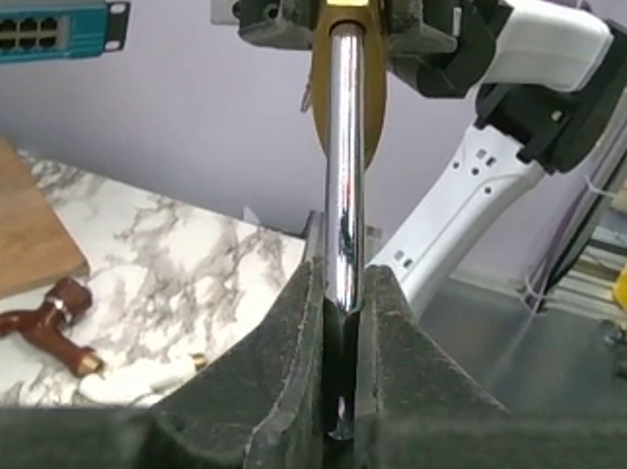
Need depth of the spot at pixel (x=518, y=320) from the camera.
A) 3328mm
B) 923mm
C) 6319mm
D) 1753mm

B)

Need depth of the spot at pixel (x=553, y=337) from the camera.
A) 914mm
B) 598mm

A)

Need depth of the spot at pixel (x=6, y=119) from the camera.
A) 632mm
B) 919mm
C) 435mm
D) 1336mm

B)

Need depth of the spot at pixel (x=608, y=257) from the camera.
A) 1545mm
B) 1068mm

B)

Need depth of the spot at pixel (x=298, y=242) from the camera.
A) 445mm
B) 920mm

B)

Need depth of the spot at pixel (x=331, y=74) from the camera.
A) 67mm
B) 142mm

B)

